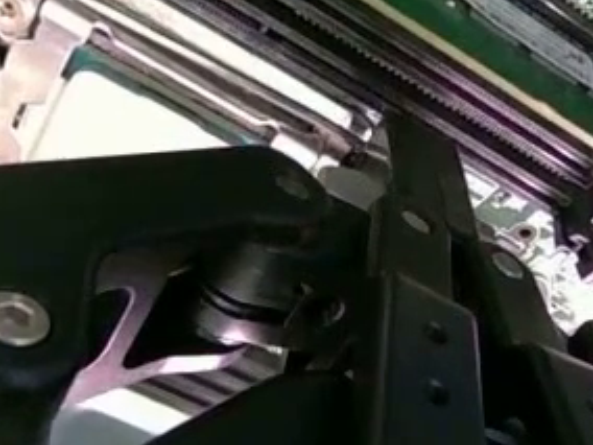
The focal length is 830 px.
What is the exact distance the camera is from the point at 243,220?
0.346 ft

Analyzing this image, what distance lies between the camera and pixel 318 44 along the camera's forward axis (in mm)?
151

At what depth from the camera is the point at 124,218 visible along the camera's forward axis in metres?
0.095

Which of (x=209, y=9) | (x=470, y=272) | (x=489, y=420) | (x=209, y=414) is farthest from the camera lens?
(x=209, y=9)

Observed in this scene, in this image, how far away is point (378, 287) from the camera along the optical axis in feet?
0.321

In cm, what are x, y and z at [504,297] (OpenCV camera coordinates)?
(3.0, 1.1, 11.6)

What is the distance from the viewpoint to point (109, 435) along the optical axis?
24.9 centimetres

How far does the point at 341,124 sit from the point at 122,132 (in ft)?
0.146

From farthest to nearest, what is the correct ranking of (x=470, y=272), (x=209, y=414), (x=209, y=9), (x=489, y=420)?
(x=209, y=9), (x=470, y=272), (x=489, y=420), (x=209, y=414)

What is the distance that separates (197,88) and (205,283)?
61 mm

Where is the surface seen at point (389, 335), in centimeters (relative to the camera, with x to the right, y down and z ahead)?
(1.0, 1.2, 8.8)

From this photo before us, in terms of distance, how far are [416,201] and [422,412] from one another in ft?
0.181

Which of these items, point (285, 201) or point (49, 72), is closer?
point (285, 201)

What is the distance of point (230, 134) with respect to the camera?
167 mm

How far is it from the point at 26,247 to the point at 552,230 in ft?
0.374

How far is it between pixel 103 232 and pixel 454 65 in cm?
8.2

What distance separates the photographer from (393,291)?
9.6 centimetres

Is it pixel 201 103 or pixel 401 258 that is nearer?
pixel 401 258

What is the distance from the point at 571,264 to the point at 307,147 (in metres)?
0.069

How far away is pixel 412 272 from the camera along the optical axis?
10.6cm

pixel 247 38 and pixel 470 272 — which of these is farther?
pixel 247 38

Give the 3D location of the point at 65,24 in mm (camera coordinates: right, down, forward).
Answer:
(-42, -37, 154)

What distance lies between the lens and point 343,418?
0.085m
